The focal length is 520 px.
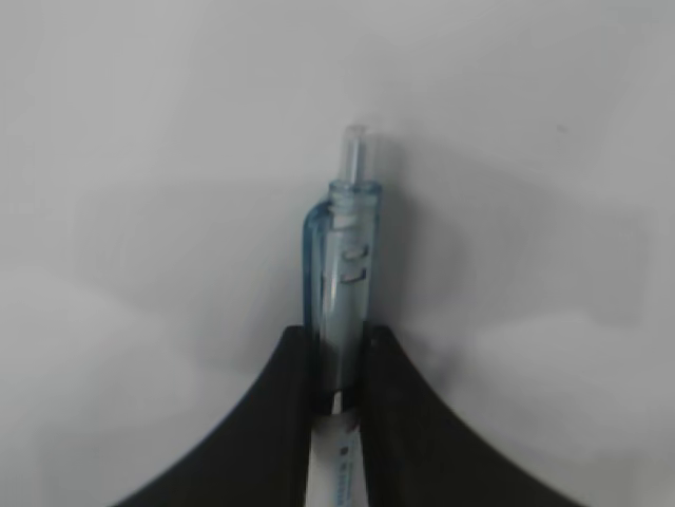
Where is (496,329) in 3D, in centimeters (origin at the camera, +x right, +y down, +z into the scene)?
(3.4, 2.1, 11.3)

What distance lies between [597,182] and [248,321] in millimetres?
80

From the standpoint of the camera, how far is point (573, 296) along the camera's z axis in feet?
0.357

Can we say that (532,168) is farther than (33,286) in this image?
No

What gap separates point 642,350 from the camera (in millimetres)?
110

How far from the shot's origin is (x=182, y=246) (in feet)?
0.386

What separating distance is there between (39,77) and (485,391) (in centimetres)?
11.9

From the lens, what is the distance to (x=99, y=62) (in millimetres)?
108

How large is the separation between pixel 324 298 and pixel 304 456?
2.9 centimetres

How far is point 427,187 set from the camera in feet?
0.349

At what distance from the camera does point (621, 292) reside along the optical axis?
0.107 m

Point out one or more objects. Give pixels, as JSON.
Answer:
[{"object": "light-blue clear pen", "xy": [348, 254]}]

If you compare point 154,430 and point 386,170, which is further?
point 154,430

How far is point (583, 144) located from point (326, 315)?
0.060 metres

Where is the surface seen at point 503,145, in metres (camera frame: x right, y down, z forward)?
(0.032, -0.017, 0.102)

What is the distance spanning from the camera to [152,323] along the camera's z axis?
125 millimetres

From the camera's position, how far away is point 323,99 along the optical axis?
104 millimetres
